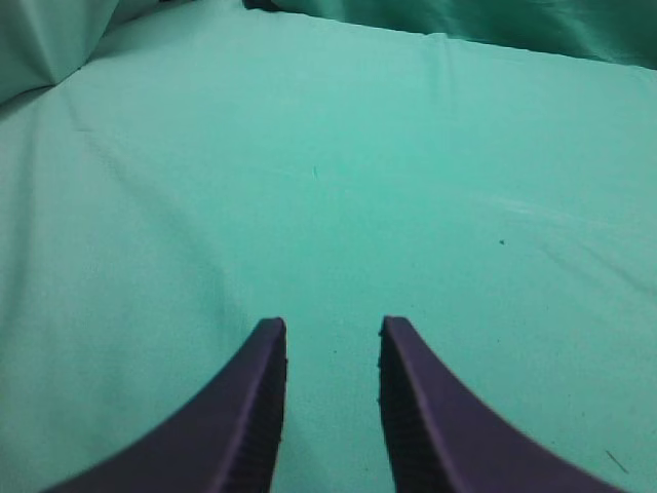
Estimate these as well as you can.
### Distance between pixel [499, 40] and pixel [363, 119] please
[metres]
approx 0.303 m

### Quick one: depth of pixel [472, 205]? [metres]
0.376 m from the camera.

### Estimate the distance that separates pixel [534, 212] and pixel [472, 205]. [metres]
The distance is about 0.046 m.

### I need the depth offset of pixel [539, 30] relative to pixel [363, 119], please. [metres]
By about 0.173 m.

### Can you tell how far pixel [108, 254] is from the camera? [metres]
It's roughly 0.316 m from the lens.

